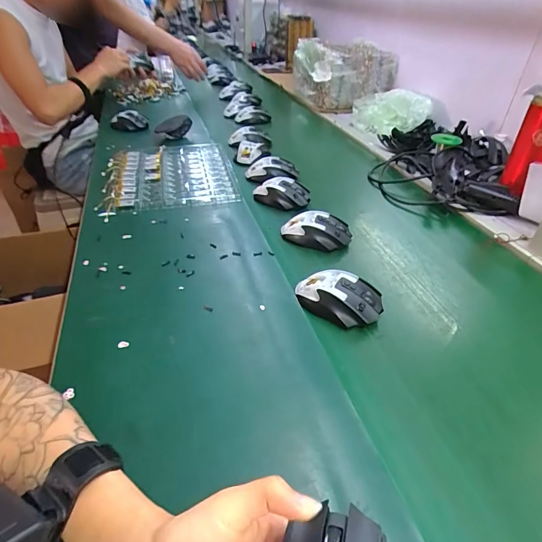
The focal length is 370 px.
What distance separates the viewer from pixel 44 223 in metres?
1.28

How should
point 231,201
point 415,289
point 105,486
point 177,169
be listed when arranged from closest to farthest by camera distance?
1. point 105,486
2. point 415,289
3. point 231,201
4. point 177,169

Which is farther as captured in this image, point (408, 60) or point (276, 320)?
point (408, 60)

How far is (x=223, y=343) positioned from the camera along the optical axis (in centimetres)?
43.1

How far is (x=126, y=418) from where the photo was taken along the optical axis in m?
0.35

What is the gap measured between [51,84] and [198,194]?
763 mm

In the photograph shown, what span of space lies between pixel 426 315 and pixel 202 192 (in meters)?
0.48

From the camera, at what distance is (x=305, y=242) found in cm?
61.5

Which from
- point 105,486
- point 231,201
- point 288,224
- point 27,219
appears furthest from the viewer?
point 27,219

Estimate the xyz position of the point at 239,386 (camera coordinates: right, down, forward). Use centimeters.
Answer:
(-3.3, 12.2, 38.8)

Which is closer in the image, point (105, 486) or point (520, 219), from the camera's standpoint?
point (105, 486)

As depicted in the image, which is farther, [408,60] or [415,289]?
[408,60]

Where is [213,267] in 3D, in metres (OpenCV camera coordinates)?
(-0.086, -0.005, 0.556)

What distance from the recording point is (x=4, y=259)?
4.139 feet

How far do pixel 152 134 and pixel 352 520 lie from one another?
993 millimetres

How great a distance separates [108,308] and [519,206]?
0.73 meters

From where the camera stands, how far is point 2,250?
49.28 inches

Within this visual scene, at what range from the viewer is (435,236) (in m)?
0.71

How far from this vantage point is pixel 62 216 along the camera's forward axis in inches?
49.02

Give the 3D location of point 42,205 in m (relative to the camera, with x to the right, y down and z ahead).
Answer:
(-0.780, -0.225, 1.258)

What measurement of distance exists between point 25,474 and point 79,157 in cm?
113.3

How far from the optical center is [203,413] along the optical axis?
365 millimetres

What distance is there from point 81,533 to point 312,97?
1.33 metres
